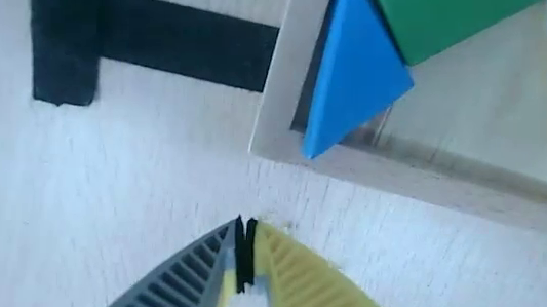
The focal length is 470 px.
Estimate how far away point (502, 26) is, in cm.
12.1
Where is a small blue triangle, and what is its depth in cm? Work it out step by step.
Location: (364, 77)
Endpoints: (321, 62), (413, 84)
Size in the image = √((413 − 321)² + (84 − 62)²) = 95 px
Actual size ≈ 2.5 cm
Depth = focal length × actual size / size in the image = 470 × 2.5 / 95 = 12.4 cm
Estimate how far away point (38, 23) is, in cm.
12.6
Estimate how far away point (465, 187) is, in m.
0.137
